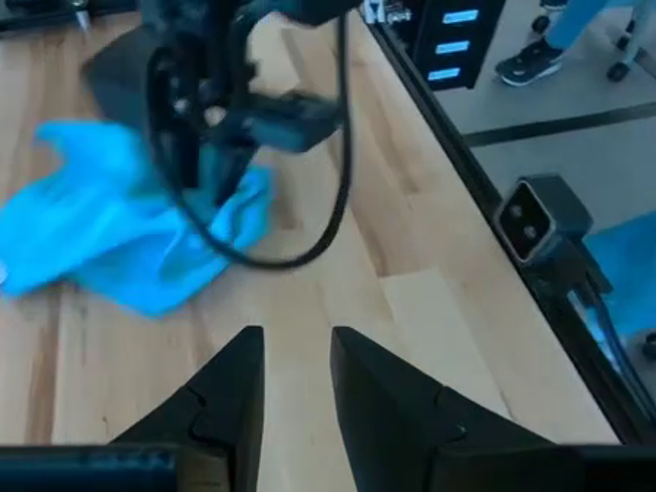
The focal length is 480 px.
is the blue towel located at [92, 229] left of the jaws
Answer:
Yes.
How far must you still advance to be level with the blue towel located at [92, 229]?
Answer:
Measured along the approach axis, the fingertips are short of the blue towel located at [92, 229] by 20.8 cm.
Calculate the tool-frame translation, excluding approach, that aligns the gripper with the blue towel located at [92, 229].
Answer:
To line the gripper up with the blue towel located at [92, 229] in its own frame, it should move 12.3 cm left and 2.8 cm down.
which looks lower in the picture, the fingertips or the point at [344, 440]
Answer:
In the picture, the point at [344, 440] appears lower than the fingertips.
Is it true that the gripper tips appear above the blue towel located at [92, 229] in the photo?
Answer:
No.
